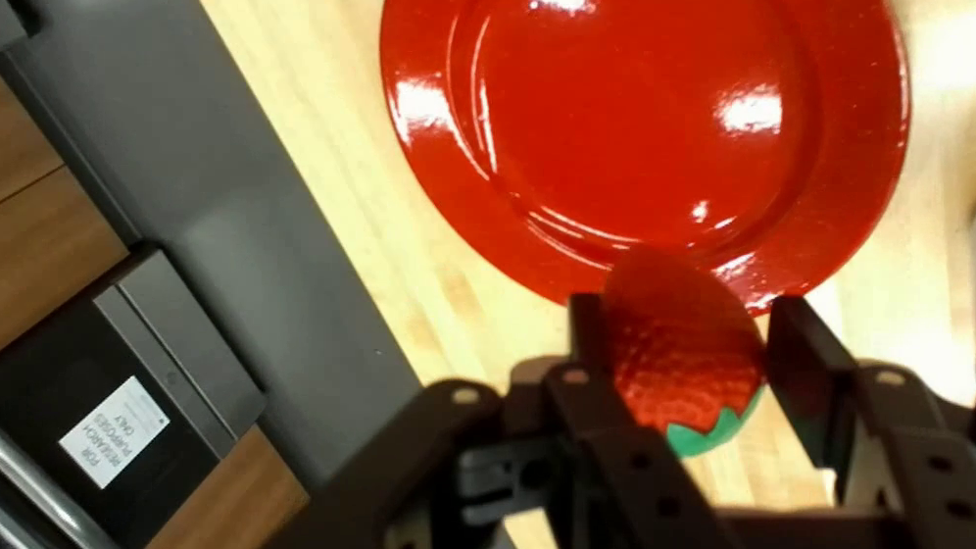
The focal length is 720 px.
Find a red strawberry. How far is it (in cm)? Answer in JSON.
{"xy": [688, 347], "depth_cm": 15.9}
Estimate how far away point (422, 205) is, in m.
0.468
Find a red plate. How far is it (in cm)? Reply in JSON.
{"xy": [644, 70], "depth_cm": 35.0}
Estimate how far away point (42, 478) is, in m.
2.076
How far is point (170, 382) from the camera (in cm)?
248.1
